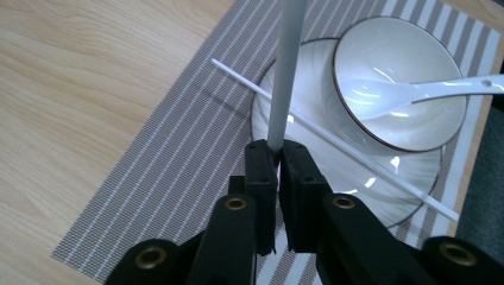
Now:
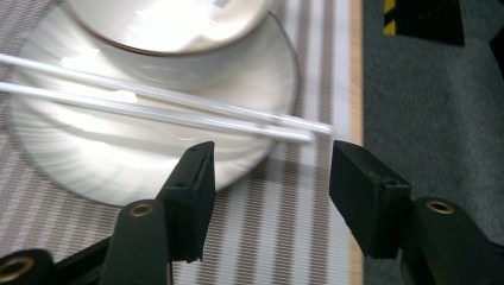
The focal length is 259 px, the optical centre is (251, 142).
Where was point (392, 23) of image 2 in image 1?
hidden
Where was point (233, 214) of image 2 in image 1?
hidden
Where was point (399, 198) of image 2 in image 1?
on the gripper
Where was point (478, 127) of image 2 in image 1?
out of view
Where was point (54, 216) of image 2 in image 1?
hidden
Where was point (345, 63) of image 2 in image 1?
[463, 155]
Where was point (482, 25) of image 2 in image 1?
out of view
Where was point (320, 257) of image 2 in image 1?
out of view
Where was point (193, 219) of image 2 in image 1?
on the gripper
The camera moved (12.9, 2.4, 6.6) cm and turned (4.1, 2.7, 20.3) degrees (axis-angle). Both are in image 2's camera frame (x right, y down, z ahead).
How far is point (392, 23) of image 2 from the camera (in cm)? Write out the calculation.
Same point in image 1: hidden, so can't triangulate
Depth by eye: about 110.9 cm
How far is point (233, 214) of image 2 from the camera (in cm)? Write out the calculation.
Same point in image 1: hidden, so can't triangulate
Depth by eye: about 16.9 cm
